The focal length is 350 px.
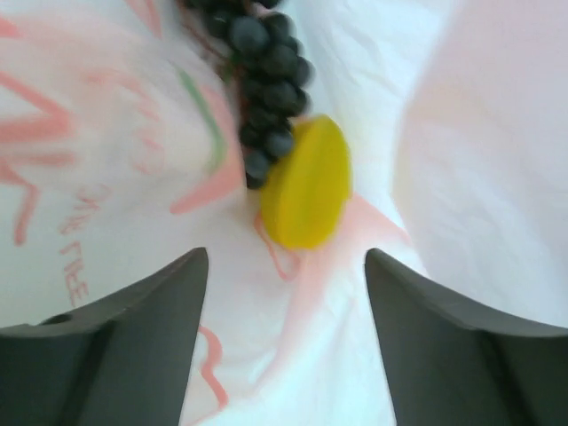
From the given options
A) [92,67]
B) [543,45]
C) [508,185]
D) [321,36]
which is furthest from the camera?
[508,185]

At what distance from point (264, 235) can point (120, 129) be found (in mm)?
120

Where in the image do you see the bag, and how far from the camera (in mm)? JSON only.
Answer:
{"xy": [461, 177], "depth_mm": 438}

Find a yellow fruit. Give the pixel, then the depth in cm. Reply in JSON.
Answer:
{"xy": [305, 186], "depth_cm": 22.8}

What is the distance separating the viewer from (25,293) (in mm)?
173

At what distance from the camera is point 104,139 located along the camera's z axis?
18.4 cm

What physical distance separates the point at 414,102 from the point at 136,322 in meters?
0.363

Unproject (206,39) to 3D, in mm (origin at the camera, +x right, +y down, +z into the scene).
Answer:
(-48, -104, 204)

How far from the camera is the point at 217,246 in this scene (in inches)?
9.37

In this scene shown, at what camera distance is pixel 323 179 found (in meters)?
0.236

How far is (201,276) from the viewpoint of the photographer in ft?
0.465

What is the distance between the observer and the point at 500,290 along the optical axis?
459 millimetres

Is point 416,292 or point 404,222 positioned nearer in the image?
point 416,292

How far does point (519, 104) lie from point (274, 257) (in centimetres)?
32.5

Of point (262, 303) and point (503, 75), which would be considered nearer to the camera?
point (262, 303)

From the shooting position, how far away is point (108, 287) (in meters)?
0.198

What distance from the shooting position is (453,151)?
1.409ft

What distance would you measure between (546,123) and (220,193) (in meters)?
0.357

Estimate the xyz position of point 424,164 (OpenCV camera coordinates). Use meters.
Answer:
(0.158, -0.059, 0.401)
